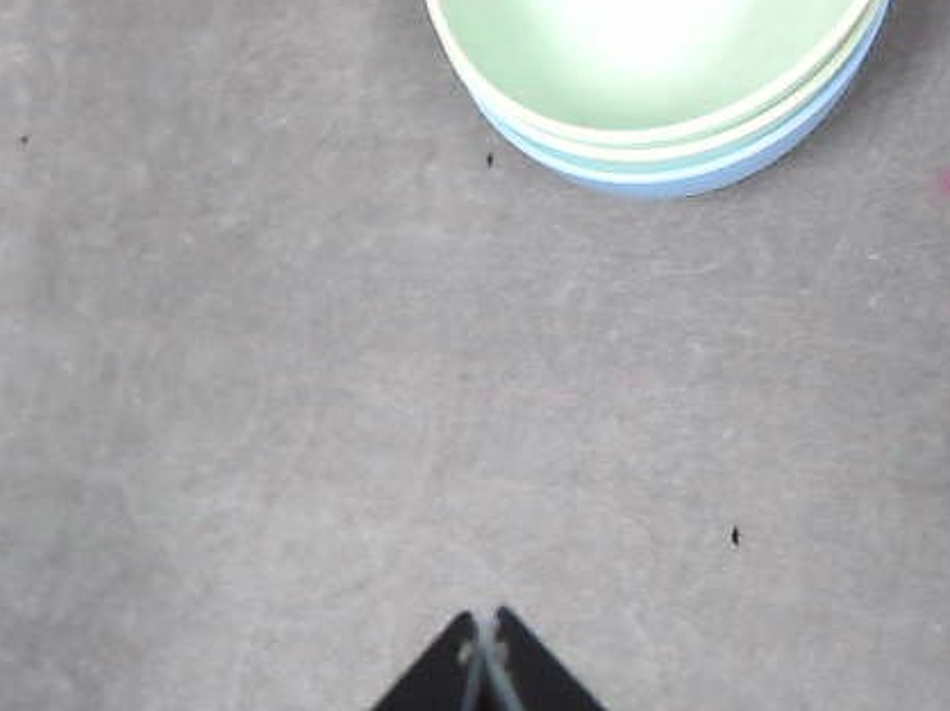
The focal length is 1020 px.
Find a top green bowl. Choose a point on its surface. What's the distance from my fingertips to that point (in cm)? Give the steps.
Where the fingertips would meet: pixel (485, 637), depth ≈ 13.4 cm
Top green bowl: pixel (612, 21), depth ≈ 35.3 cm
Ahead = object depth - fingertip depth = 35.3 - 13.4 = 21.9 cm
Right of the fingertips ≈ 4.3 cm
Down from the fingertips ≈ -17.0 cm
Distance = sqrt(ahead^2 + right^2 + down^2) = sqrt(21.9^2 + 4.3^2 + (-17.0)^2) = 28.1 cm
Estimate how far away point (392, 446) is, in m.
0.374
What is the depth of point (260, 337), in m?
0.398
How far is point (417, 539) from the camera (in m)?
0.365
